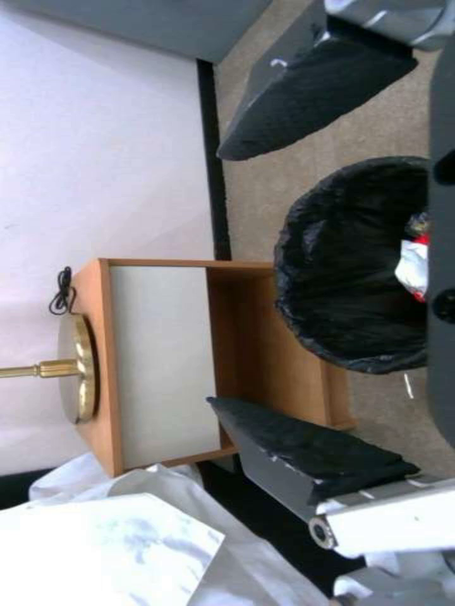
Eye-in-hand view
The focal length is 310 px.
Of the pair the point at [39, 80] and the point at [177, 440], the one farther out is the point at [39, 80].
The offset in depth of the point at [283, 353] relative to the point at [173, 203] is -9.7 inches.
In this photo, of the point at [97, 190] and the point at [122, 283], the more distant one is the point at [97, 190].
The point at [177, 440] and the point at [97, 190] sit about 30.5 inches from each other.
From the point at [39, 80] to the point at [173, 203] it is 18.4 inches.
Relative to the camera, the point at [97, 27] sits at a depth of 38.1 inches.
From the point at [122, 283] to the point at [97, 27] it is 37.1 inches.
